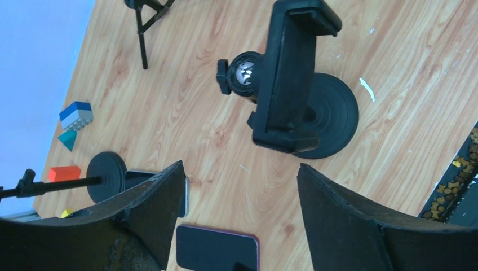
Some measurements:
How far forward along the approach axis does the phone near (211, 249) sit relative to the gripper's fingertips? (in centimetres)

2.2 centimetres

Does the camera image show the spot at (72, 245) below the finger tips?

Yes

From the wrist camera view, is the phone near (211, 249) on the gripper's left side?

Yes

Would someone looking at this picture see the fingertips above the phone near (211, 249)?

Yes

